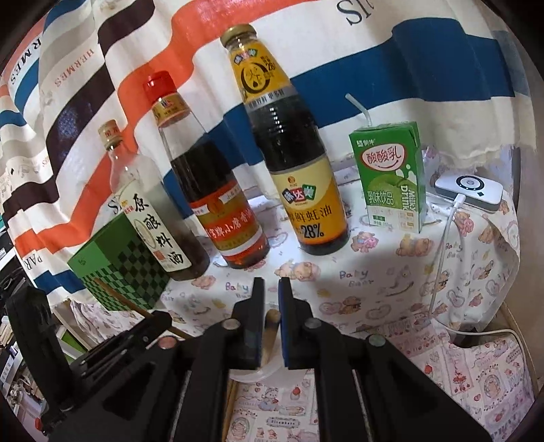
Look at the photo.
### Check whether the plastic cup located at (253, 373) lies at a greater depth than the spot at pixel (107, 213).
nope

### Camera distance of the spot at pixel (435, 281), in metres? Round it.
roughly 0.20 metres

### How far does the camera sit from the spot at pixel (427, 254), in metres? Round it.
roughly 0.18 metres

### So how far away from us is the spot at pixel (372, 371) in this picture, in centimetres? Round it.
roughly 5 centimetres

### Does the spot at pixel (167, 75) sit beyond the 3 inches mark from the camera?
yep

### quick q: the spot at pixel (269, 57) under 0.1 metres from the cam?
nope

